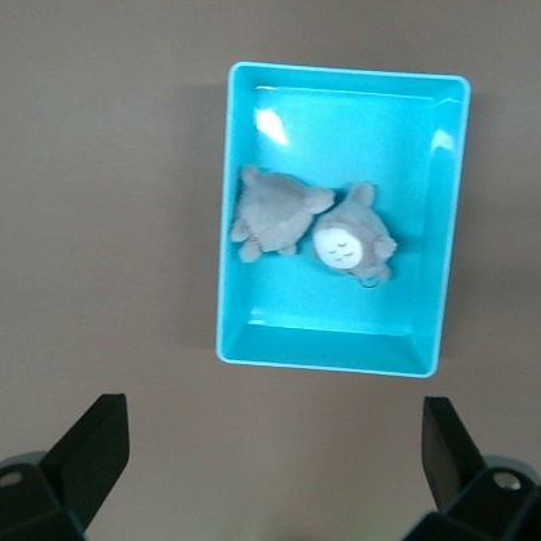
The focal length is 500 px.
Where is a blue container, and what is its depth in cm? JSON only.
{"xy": [335, 128], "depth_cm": 61.1}
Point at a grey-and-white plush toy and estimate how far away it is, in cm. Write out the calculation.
Location: (278, 208)
Edge pixels: (271, 250), (290, 175)
Apparent size = √((290 − 271)² + (250 − 175)²) = 77 px
True size ≈ 9.0 cm
Depth = focal length × true size ÷ apparent size = 500 × 9.0 ÷ 77 = 58.4 cm
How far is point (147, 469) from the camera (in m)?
0.691
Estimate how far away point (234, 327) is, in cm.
60.1
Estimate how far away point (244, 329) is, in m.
0.632
